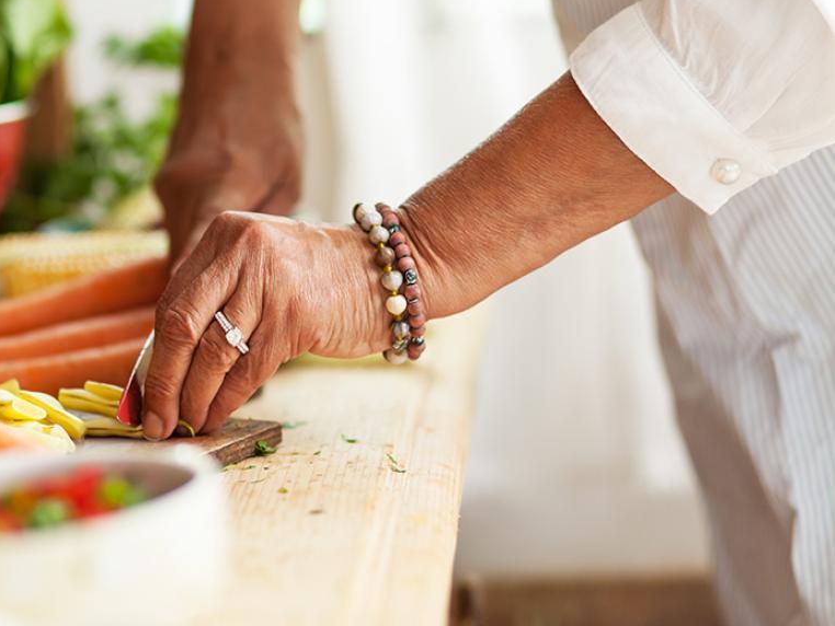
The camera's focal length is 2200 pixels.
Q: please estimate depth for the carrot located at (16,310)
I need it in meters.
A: Estimated at 1.28 m.
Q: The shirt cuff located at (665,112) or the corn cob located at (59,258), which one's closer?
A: The shirt cuff is closer to the camera.
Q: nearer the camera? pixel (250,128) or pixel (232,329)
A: Pixel (232,329) is nearer.
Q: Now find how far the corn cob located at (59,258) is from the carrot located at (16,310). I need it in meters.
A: approx 0.09 m
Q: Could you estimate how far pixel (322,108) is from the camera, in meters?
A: Depth: 1.98 m.
